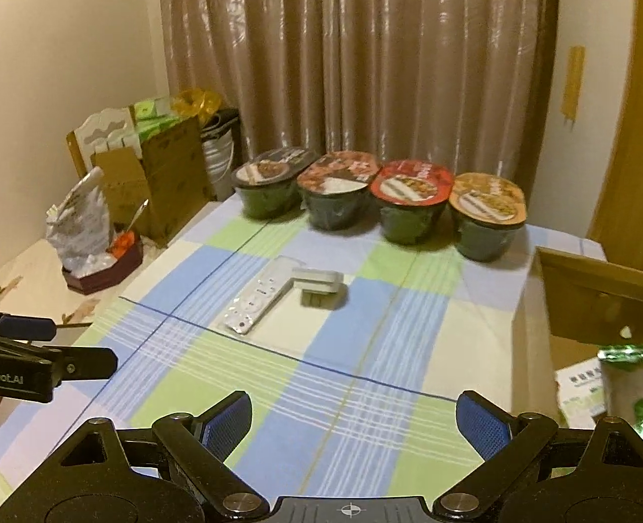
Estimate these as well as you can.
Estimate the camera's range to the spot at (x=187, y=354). 44.6 centimeters or so.
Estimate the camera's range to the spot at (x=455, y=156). 145.2 centimeters or so.
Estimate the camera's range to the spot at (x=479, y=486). 5.6 centimeters or so.
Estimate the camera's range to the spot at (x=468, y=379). 38.7 centimeters or so.
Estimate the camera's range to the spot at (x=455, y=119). 136.8 centimeters or so.
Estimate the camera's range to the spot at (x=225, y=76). 165.1 centimeters or so.
